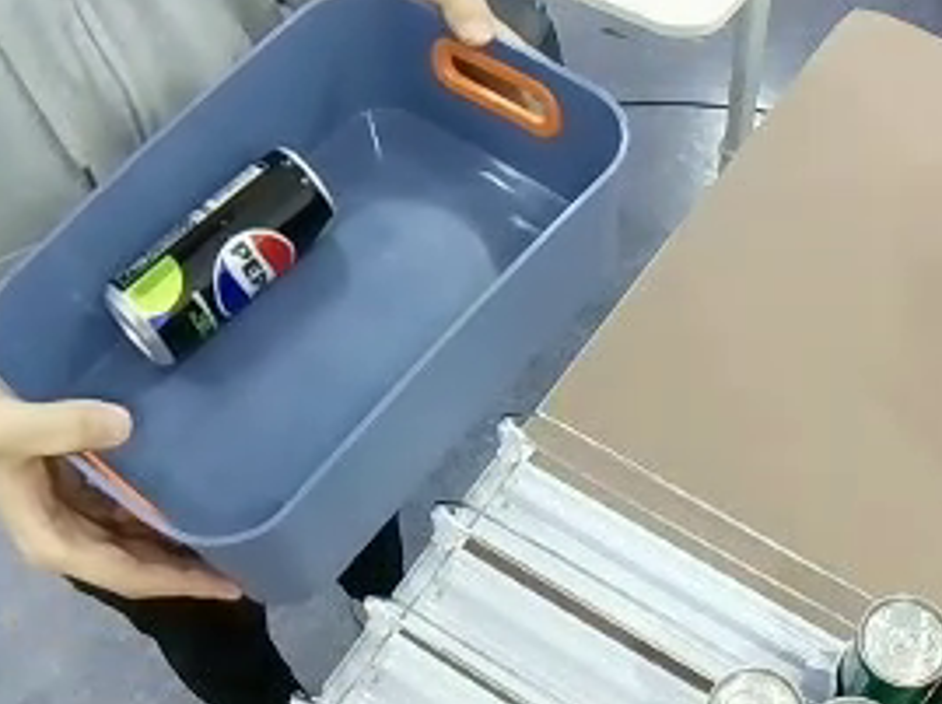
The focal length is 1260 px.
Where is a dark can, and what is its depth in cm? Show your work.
Location: (894, 660)
Edges: (875, 697), (924, 604)
Size in pixels = √((924 - 875)² + (697 - 604)²) = 105 px
True size ≈ 5.6 cm
Depth = focal length × true size / size in pixels = 1260 × 5.6 / 105 = 67.2 cm
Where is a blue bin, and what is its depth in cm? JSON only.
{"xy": [435, 187], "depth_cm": 67.4}
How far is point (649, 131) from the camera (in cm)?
216.2
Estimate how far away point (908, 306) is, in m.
0.91
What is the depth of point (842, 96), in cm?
100.3
